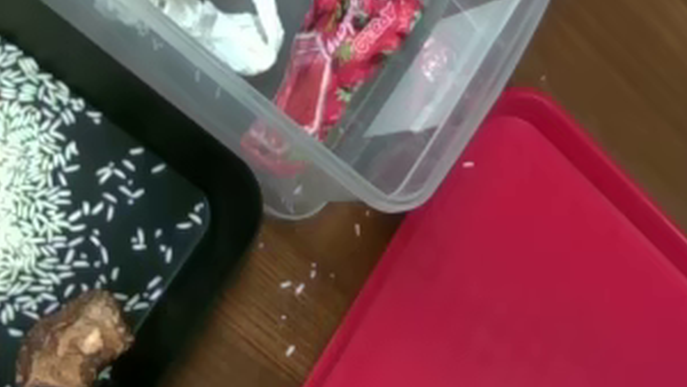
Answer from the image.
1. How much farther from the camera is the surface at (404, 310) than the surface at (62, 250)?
Just about 73 mm.
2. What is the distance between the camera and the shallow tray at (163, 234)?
335 mm.
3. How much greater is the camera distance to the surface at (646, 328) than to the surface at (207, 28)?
Depth difference is 131 mm.
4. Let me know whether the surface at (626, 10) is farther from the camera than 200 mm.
yes
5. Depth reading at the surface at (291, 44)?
About 366 mm from the camera.
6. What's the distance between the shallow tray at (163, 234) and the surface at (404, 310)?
Approximately 129 mm.
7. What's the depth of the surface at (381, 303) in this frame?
Close to 382 mm.
